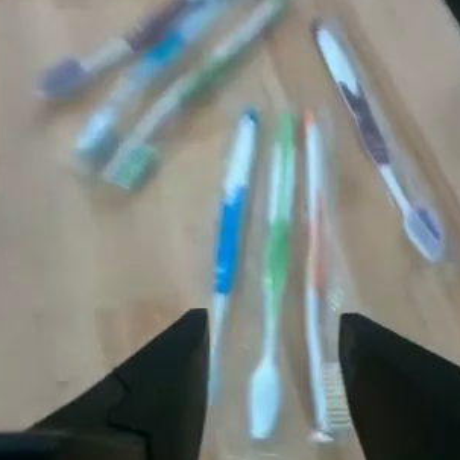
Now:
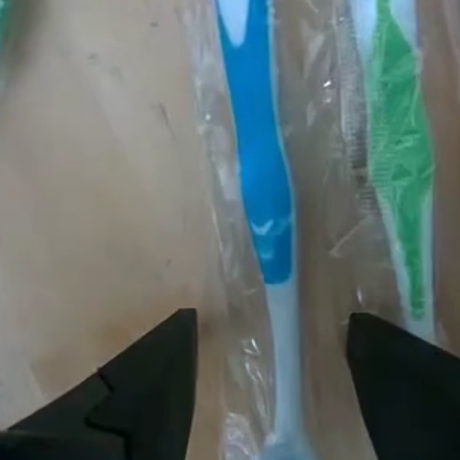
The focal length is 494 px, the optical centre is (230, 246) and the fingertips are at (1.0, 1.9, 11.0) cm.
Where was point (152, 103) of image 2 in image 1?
[190, 222]
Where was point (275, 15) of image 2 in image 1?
[244, 206]
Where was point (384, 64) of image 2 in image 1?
[277, 234]
